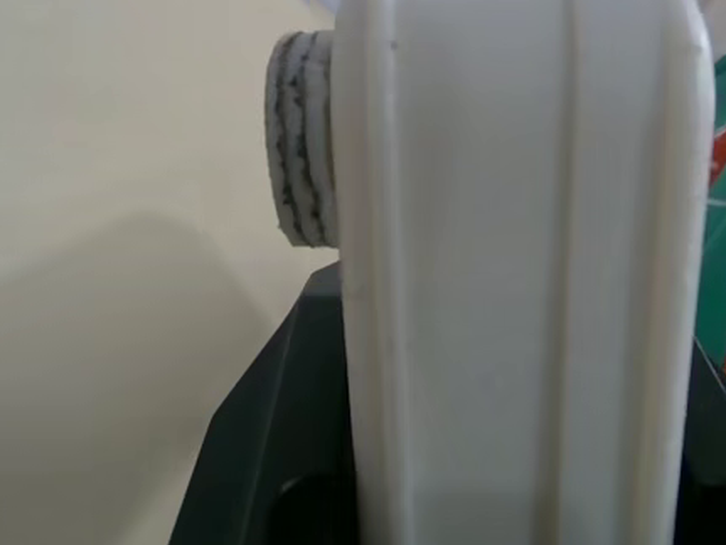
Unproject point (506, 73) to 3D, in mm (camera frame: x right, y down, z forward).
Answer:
(12, -17, 55)

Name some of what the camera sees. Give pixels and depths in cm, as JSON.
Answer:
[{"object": "white box", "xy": [519, 248], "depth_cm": 5.7}]

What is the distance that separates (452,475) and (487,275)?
0.059 feet

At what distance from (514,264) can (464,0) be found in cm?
2.4

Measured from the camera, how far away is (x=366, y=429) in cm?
6.1

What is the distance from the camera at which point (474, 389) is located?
5.8cm

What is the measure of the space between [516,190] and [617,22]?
0.056 ft

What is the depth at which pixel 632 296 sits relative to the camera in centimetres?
5.7

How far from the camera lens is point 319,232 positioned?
0.07 m

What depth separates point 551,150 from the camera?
0.06m

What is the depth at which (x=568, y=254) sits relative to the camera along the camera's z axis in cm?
5.7

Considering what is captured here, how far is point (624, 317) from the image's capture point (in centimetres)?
5.7

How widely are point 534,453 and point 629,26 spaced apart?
0.126ft

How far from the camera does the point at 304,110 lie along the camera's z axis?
0.07m

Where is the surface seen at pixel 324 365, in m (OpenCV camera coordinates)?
(-0.004, 0.010, 0.070)
